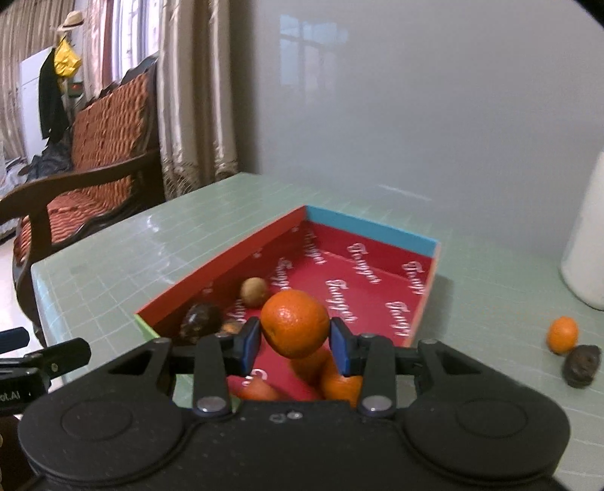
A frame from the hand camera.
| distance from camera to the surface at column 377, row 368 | 0.072 m. |
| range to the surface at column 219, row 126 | 0.630 m. |
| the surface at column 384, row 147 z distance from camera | 0.487 m. |
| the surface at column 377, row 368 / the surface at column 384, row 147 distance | 0.502 m. |
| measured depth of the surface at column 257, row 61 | 0.566 m. |
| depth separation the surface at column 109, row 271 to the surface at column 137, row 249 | 0.048 m. |
